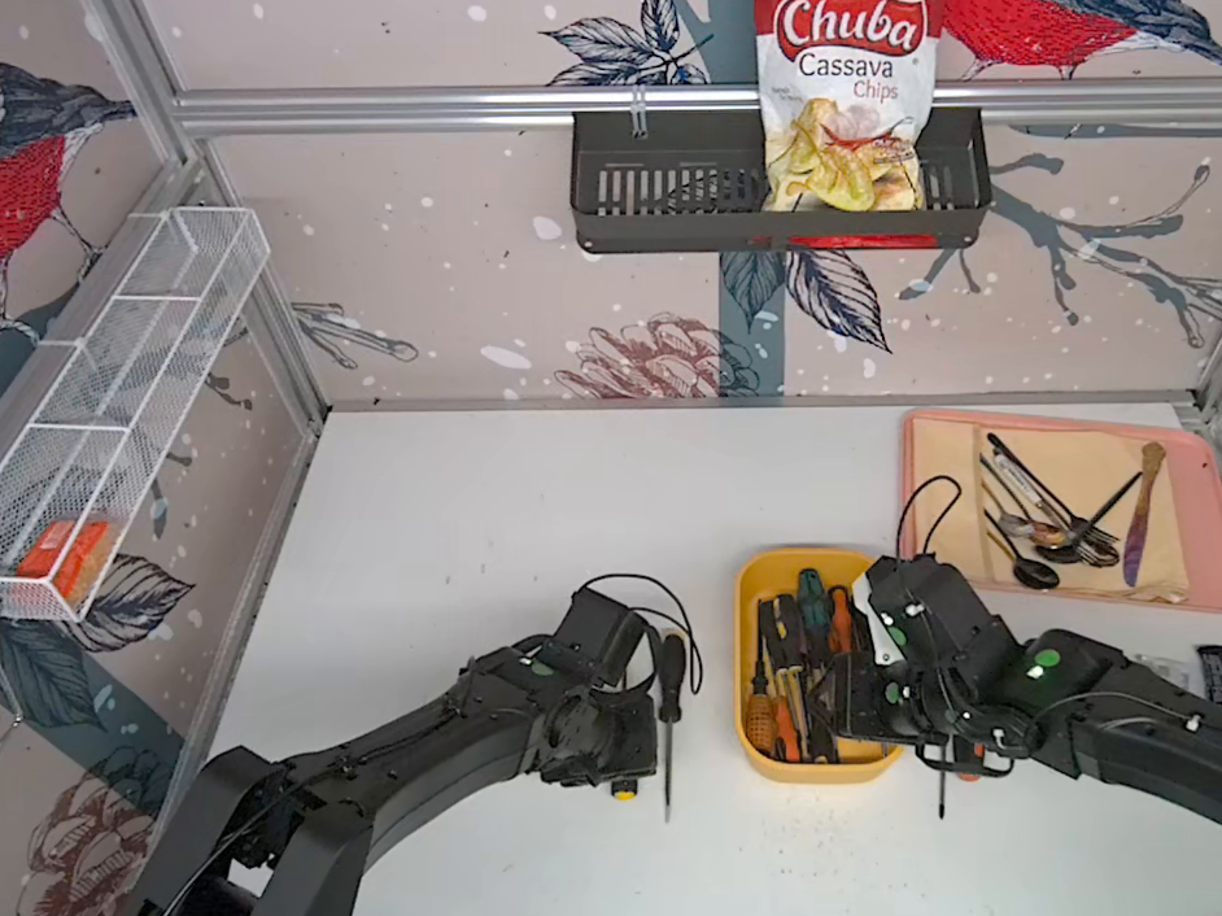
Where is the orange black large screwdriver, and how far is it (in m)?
(976, 780), 0.893 m
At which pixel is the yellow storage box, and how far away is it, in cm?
(798, 610), 99.6 cm
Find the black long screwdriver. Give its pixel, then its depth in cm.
(672, 675), 94.9 cm
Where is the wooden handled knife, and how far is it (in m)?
(1153, 453), 1.165 m
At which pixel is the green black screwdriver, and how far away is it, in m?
(815, 631), 0.980 m
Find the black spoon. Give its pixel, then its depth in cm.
(1030, 574), 103.7 cm
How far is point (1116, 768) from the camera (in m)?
0.55
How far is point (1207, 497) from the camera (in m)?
1.12
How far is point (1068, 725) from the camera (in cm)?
56.2
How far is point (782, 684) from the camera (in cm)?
96.4
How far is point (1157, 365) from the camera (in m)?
1.24
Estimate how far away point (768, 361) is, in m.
1.25
